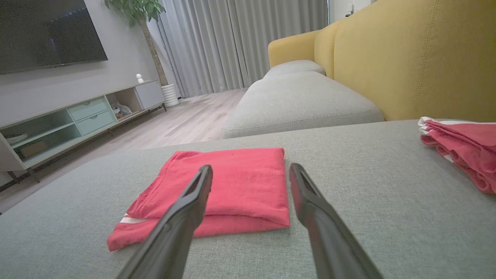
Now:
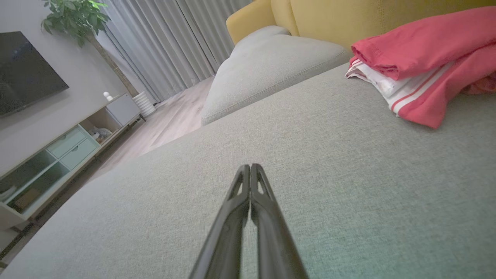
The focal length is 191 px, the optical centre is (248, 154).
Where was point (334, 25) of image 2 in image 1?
[370, 81]
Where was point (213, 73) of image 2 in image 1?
[242, 86]
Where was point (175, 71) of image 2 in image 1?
[208, 74]
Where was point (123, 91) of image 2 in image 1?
[154, 78]
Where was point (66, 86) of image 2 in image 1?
[105, 58]
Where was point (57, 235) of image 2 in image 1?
[65, 199]
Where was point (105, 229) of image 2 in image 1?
[116, 210]
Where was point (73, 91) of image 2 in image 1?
[109, 64]
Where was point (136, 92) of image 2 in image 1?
[166, 82]
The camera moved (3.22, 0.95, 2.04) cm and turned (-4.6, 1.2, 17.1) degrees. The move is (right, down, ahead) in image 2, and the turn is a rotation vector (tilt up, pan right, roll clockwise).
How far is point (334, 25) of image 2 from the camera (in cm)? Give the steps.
Match in image 1: (370, 81)
Lens distortion: small
Without the rotation = (370, 81) rotated by (4.6, -1.2, -17.1) degrees = (340, 30)
Parallax in x = 340 − 334 = 6 px, too small to triangulate
Depth by eye ≈ 69.1 cm
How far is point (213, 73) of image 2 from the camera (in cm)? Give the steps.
Match in image 1: (242, 86)
Lens distortion: small
Without the rotation = (242, 86) rotated by (4.6, -1.2, -17.1) degrees = (215, 74)
Parallax in x = 215 − 213 = 2 px, too small to triangulate
Depth by eye ≈ 354.9 cm
